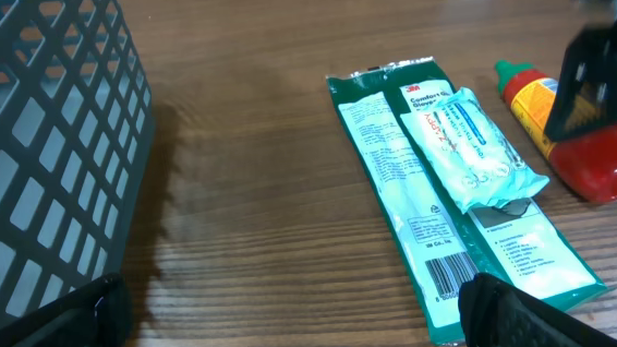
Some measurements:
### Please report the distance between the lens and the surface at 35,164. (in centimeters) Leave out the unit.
18.4

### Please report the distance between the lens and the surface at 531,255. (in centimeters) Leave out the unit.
28.0

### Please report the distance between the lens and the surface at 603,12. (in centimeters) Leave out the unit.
24.6

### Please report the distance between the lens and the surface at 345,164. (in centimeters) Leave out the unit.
35.9

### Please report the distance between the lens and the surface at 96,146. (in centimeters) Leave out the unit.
24.7

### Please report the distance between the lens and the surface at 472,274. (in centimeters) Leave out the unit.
27.4

